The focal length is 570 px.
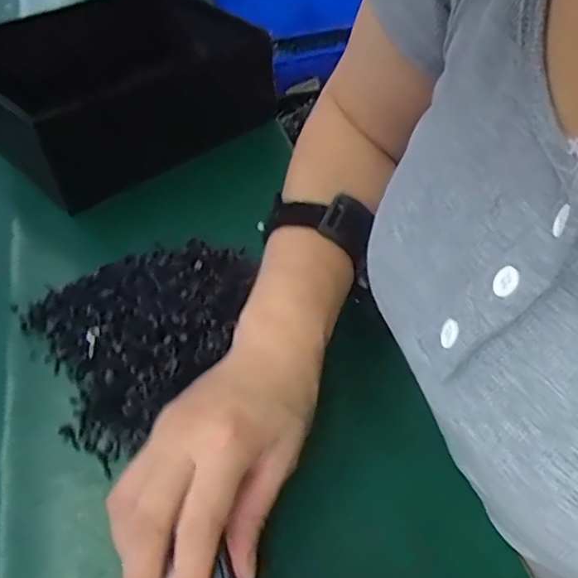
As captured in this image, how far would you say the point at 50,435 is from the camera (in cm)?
35.8

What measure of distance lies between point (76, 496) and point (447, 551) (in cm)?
20.4

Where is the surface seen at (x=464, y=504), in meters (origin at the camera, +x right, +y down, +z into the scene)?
(0.096, 0.118, 0.301)

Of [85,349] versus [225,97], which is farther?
[225,97]

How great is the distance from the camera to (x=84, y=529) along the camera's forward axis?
0.32 m

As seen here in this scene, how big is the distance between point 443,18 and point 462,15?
29 millimetres

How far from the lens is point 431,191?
0.24 m

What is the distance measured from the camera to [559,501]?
17.7cm

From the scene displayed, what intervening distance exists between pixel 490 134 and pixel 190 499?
193 millimetres

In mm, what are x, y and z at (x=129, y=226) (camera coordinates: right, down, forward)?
(-143, -57, 545)

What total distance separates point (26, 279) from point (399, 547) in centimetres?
37.3

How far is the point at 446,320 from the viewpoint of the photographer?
0.22m

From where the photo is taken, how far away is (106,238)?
53.8cm

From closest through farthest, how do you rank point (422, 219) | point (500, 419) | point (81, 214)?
1. point (500, 419)
2. point (422, 219)
3. point (81, 214)

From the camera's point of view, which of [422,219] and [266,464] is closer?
[422,219]

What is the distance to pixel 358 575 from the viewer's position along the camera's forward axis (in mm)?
288

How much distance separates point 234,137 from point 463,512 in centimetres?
40.4

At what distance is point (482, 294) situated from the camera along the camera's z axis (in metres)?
0.21

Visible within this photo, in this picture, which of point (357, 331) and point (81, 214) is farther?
point (81, 214)

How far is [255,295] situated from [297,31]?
1.04 m

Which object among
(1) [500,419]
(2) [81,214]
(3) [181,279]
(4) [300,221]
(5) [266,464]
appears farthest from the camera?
(2) [81,214]

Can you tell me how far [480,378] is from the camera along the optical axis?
206 millimetres

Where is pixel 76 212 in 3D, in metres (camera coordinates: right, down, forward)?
(-0.172, -0.063, 0.497)
